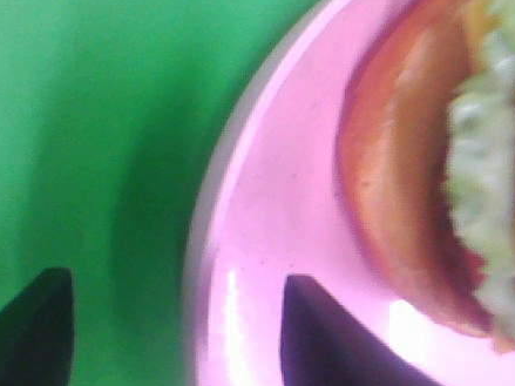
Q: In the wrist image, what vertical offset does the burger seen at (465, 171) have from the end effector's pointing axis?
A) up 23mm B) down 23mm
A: A
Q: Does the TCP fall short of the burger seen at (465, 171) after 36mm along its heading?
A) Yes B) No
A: B
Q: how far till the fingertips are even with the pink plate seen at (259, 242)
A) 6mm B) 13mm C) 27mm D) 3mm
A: C
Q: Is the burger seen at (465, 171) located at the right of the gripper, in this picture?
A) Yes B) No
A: A
